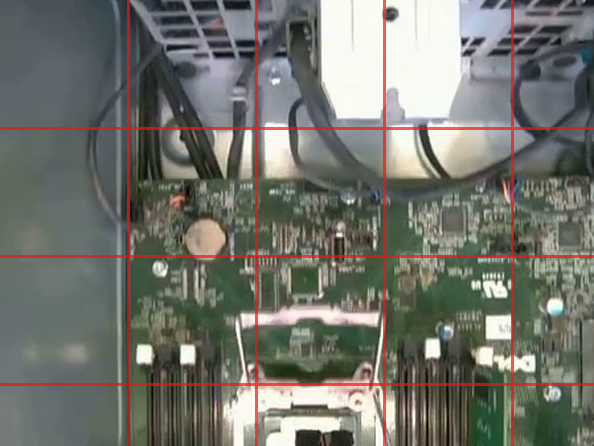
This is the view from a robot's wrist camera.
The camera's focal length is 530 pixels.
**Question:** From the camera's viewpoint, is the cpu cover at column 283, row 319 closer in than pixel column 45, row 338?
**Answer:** No

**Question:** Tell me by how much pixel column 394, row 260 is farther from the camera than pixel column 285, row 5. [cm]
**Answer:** 4.6

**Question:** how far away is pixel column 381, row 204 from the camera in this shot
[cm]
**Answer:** 26.2

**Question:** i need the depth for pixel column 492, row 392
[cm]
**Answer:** 23.0

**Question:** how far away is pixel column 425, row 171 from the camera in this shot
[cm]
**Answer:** 27.5

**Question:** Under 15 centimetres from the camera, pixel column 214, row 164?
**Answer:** No

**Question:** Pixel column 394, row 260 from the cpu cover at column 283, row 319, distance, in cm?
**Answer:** 6.2

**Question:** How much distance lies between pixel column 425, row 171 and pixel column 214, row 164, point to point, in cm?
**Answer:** 10.9

